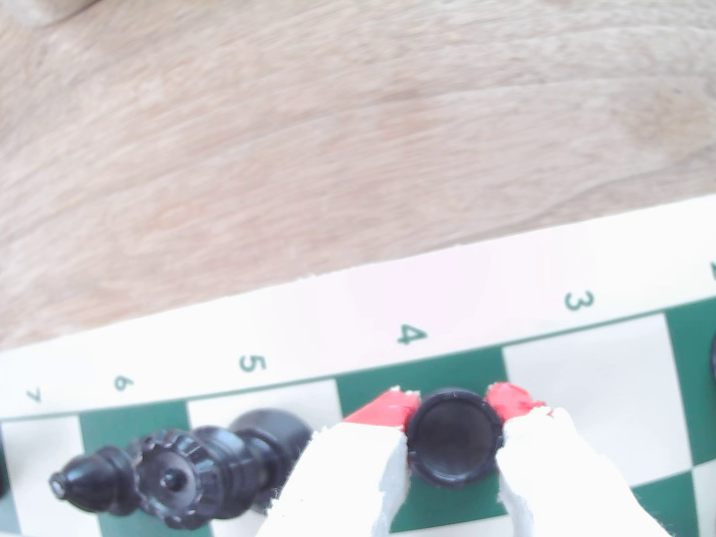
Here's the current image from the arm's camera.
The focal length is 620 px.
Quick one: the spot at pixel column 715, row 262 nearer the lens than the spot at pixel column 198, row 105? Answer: yes
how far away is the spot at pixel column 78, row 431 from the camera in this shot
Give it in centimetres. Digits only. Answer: 14.4
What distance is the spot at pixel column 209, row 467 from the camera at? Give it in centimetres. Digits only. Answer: 8.5
